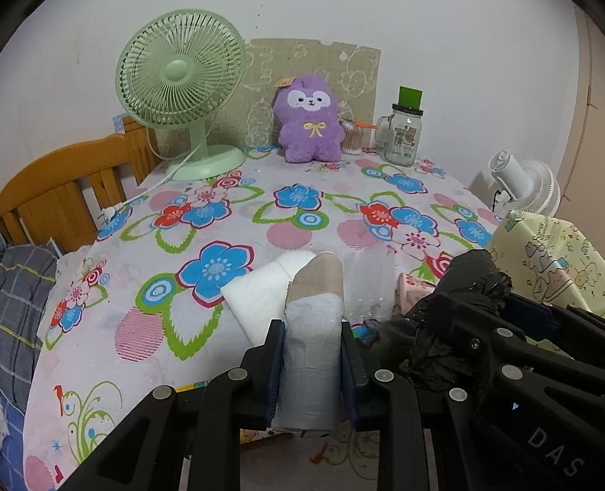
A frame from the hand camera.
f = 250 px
The nearer to the camera, of the point at (381, 412) and the green fan @ (182, 100), is the point at (381, 412).
The vector from the tan cardboard core @ (320, 277) to the cotton swab pot @ (352, 140) has a length of 504 mm.
From the viewpoint, the cotton swab pot @ (352, 140) is farther than the purple plush toy @ (309, 121) by approximately 80 mm.
The estimated depth of the folded white cloth @ (260, 291) from the camera is 199 mm.
